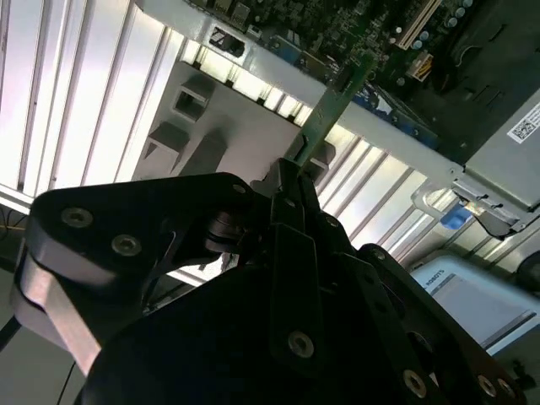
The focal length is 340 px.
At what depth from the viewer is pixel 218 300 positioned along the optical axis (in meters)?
0.075

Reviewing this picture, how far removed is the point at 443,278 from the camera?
0.450 metres

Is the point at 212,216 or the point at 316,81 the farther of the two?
the point at 316,81

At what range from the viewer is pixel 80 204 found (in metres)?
0.079

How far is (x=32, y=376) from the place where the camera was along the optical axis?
1.439 metres

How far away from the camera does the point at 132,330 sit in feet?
0.199

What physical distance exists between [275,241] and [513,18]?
284 millimetres

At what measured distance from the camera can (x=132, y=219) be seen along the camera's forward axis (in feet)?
0.269

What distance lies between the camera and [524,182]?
228mm

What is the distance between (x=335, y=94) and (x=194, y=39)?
8.9cm

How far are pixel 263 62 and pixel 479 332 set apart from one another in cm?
56.6

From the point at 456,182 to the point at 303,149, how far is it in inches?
5.06

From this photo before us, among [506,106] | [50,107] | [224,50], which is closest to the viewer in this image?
[224,50]

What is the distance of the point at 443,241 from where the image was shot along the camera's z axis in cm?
46.2

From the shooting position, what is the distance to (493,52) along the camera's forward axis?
0.253 metres

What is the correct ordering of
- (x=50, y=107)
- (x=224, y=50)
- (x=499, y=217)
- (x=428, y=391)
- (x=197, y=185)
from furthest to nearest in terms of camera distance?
(x=50, y=107), (x=499, y=217), (x=224, y=50), (x=197, y=185), (x=428, y=391)

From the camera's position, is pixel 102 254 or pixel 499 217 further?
pixel 499 217

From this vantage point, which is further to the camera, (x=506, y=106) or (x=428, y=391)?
(x=506, y=106)

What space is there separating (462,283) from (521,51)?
34.1 cm

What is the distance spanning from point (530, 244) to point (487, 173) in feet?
1.045

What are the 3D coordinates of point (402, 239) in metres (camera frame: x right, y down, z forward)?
(0.187, 0.055, 0.465)

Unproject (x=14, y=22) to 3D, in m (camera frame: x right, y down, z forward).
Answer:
(-0.269, -0.188, 0.351)

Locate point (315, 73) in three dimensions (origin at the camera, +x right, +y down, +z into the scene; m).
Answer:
(0.033, -0.089, 0.234)
